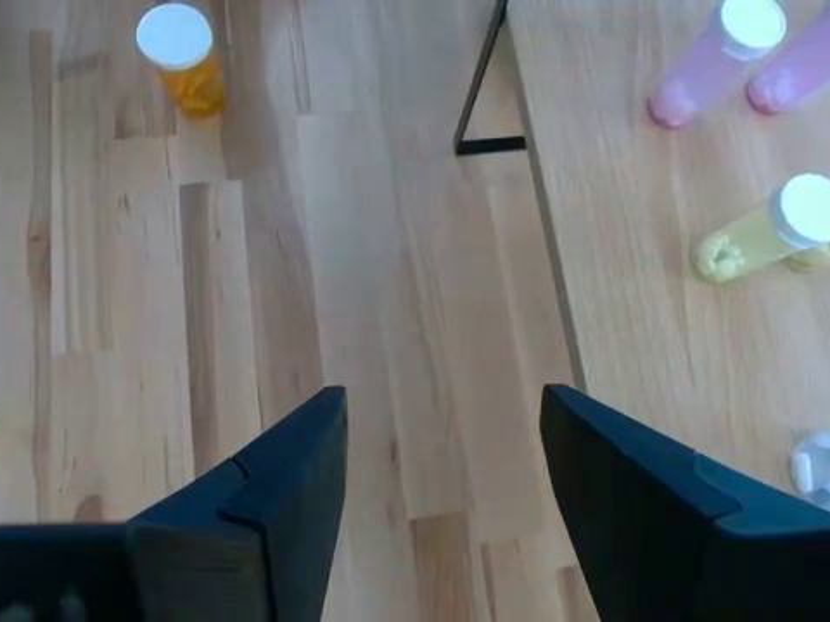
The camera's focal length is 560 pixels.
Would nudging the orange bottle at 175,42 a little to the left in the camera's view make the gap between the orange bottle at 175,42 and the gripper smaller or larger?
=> Larger
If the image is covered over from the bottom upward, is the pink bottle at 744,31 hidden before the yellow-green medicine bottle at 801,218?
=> No
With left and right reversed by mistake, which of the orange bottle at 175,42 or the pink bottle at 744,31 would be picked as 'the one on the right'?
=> The orange bottle
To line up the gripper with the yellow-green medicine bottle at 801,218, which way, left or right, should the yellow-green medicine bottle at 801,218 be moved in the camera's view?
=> Left
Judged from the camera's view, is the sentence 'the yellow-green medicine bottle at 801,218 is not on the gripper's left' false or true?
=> True
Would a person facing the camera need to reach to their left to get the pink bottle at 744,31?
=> Yes
